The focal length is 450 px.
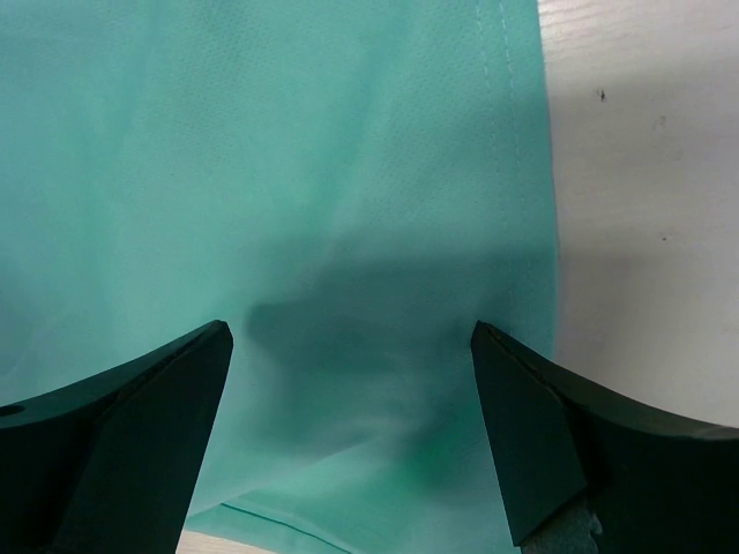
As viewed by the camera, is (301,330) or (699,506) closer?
(699,506)

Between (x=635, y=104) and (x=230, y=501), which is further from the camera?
(x=230, y=501)

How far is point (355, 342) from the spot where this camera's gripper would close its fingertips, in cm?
1.4

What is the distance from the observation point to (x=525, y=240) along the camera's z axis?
135 millimetres

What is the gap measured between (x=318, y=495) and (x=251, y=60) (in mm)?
174

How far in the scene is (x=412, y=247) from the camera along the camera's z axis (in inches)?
5.66

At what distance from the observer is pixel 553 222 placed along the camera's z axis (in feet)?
0.429

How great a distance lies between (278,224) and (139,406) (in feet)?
0.254

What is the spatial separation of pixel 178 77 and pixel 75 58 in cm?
3.8

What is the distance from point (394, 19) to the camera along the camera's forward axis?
0.120 m

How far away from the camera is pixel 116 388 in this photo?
8.8cm

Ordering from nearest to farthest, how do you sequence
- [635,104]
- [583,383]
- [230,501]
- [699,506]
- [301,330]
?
[699,506], [583,383], [635,104], [301,330], [230,501]

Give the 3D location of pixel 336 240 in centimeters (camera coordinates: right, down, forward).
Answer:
(-1.1, -1.4, 14.9)

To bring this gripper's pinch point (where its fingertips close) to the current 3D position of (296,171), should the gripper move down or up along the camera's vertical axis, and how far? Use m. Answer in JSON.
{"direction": "up", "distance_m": 0.052}

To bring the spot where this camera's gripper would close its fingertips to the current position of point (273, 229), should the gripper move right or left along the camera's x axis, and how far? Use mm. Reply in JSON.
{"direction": "left", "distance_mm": 26}

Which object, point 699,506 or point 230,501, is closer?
point 699,506

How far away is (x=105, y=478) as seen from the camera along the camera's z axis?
0.261 ft

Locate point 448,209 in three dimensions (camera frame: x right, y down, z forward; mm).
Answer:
(24, -23, 137)

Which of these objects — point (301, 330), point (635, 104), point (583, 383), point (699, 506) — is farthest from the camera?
point (301, 330)

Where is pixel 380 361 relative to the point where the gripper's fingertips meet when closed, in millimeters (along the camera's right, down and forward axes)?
(10, 12, 14)

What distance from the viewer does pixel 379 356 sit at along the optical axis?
0.534ft

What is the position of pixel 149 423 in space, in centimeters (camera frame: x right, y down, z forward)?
(-4.7, 3.0, 9.5)

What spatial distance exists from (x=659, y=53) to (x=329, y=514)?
206 millimetres

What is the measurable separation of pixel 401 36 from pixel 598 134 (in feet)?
0.194

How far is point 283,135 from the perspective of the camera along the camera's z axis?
0.458ft

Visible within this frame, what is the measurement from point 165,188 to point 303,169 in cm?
5.2

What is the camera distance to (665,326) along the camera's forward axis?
13.5cm
